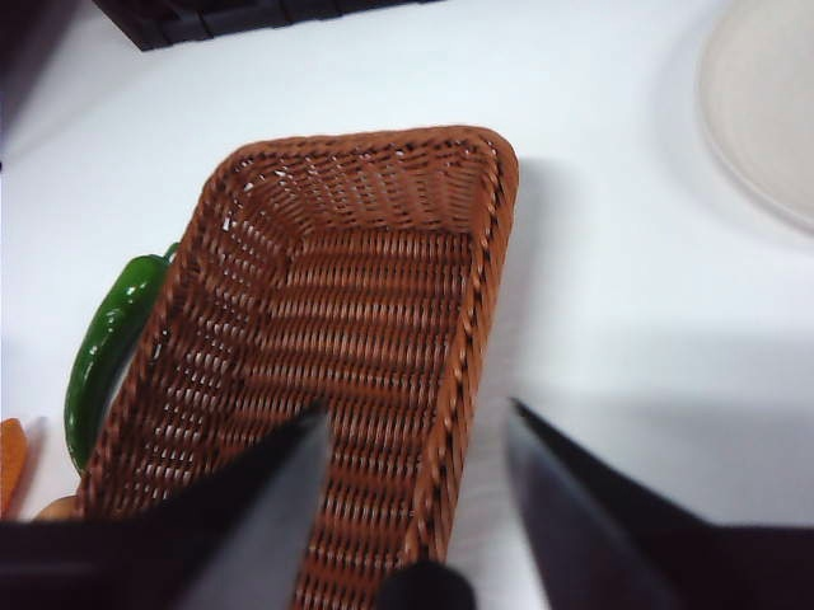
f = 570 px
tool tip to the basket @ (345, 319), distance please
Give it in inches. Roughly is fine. 8 inches
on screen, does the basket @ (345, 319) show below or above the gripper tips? above
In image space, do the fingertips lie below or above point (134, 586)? above
